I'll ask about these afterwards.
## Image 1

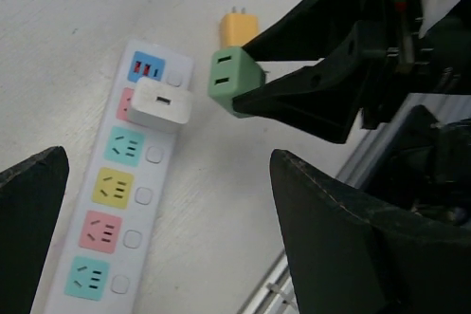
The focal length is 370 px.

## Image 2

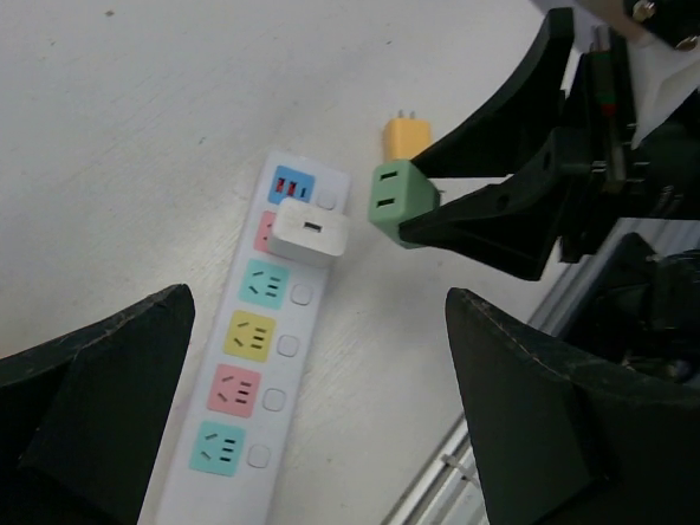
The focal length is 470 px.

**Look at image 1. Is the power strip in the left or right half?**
Left.

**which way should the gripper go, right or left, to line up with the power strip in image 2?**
Left.

